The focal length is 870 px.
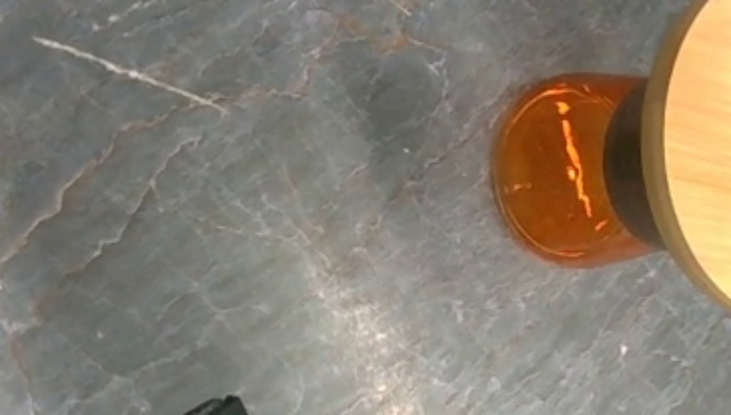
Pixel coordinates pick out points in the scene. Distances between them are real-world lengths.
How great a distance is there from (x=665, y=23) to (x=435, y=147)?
144mm

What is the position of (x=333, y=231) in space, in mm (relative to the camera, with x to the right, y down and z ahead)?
(-12, 11, 367)

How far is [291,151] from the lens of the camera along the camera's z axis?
14.24 inches

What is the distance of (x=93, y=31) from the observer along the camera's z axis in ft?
1.111

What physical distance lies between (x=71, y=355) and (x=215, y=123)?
10.2cm

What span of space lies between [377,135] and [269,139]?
0.150 ft

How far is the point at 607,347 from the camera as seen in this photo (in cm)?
41.2

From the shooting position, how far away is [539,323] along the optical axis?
0.399 metres

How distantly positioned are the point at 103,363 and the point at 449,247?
5.84 inches

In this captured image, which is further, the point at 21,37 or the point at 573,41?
the point at 573,41

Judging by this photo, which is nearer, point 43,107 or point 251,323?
point 43,107

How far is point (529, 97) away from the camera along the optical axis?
39.0cm

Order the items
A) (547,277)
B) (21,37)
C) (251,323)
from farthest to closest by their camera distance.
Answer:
(547,277) → (251,323) → (21,37)

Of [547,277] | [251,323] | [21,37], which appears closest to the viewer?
[21,37]

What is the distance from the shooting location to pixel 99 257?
33.7cm

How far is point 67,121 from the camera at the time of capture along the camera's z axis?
0.335 m

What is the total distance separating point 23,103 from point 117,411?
11.6 centimetres

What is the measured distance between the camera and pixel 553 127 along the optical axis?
0.365 meters

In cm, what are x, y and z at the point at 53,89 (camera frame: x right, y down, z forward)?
(-10.8, -4.0, 33.3)

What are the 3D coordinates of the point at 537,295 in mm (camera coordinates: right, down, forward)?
(82, 41, 399)

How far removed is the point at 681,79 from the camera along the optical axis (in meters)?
0.256
